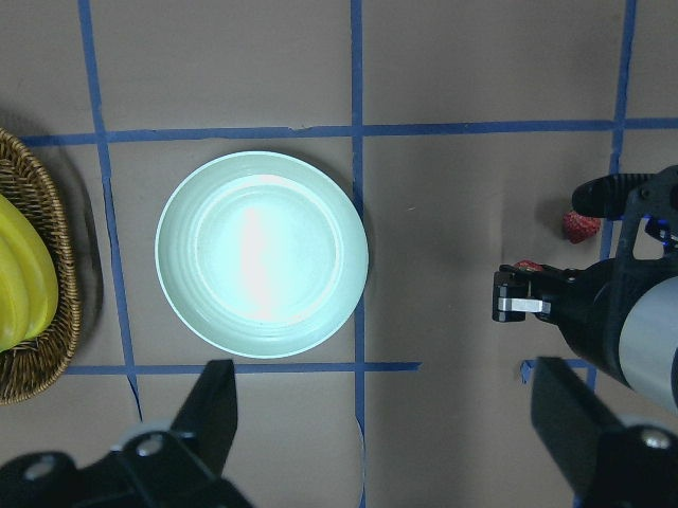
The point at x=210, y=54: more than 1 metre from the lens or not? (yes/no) no
